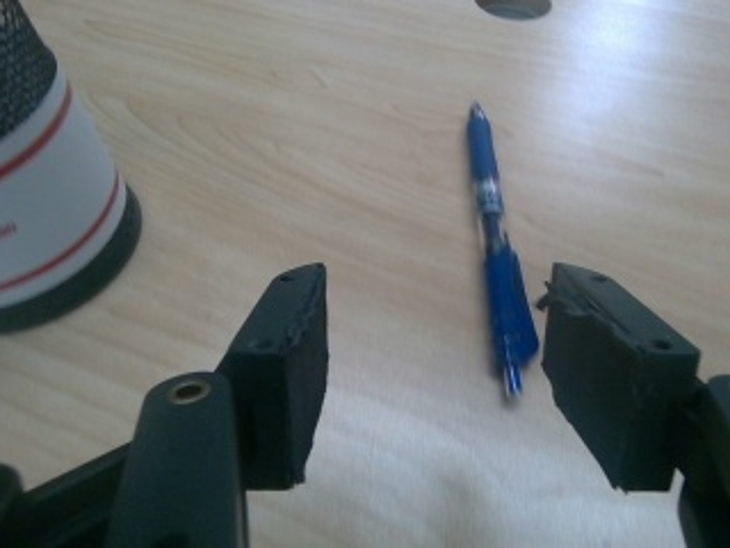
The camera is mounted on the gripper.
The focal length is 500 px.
Q1. Please tell me the depth of the blue pen at pixel 496,250 as seen from the camera. I need it in centimeters. Answer in a sentence.
A1. That's 18.8 cm.

Q2. Estimate the camera's range to the spot at pixel 26,318. I need it in centimeters. Answer in a sentence.
A2. It's 17.7 cm away.

Q3. Now determine: the spot at pixel 379,170 or the spot at pixel 7,46, which is farther from the camera? Answer in a sentence.
A3. I'd go with the spot at pixel 379,170.

Q4. Camera-to-spot at pixel 484,101 range (centimeters)? Tell me briefly.
A4. Close to 25.3 cm.

Q5. If I drew a straight line from the spot at pixel 7,46 to the blue pen at pixel 496,250, how long would it be (centimeters)? Tell me briefly.
A5. Around 16.1 cm, point to point.

